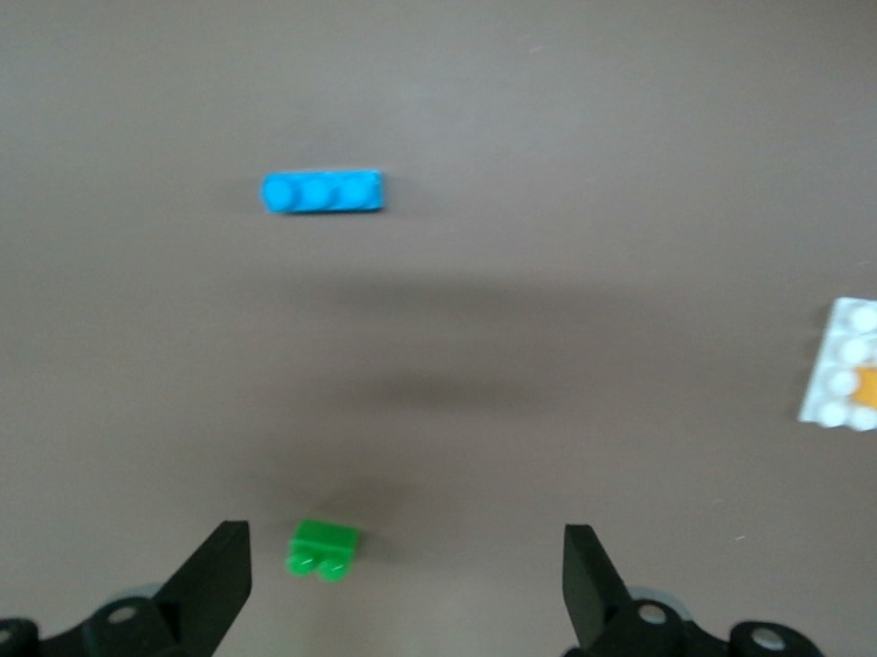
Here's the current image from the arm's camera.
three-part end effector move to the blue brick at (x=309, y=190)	9.9 cm left / 15.5 cm up / 28.3 cm forward
